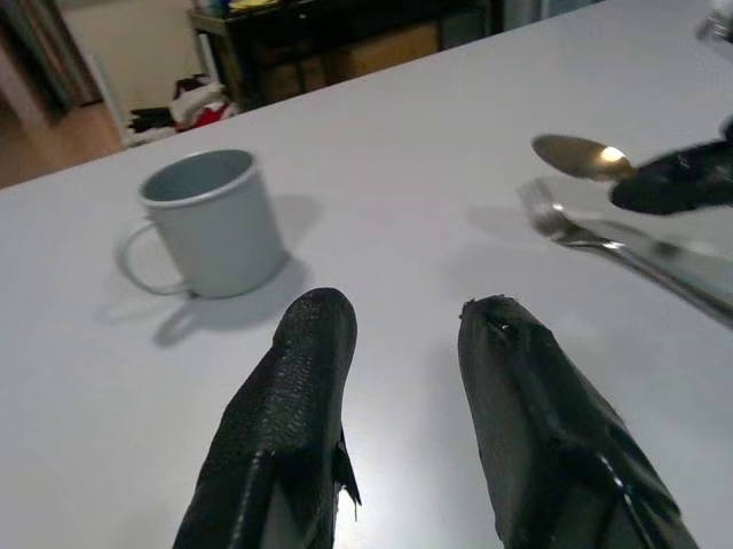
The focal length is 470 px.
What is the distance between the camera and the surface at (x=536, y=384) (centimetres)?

I'd estimate 7 centimetres.

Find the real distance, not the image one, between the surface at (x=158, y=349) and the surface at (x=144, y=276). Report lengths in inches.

Best guess: 3 inches.

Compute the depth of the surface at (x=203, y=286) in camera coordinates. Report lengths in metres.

The depth is 0.31 metres.

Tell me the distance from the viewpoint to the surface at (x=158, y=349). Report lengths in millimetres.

That's 287 millimetres.

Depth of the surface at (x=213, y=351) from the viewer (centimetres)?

Maybe 28 centimetres.

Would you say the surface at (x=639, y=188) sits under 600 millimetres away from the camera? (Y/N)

Y

